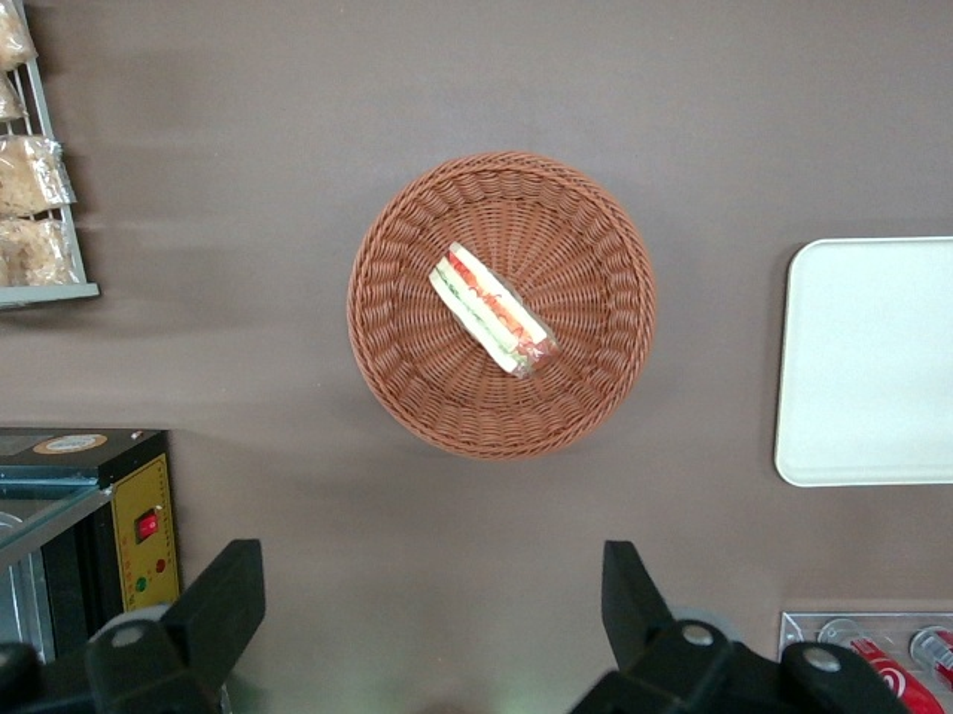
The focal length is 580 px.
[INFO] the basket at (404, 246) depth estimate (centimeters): 57.1
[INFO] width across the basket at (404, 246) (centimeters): 29.1
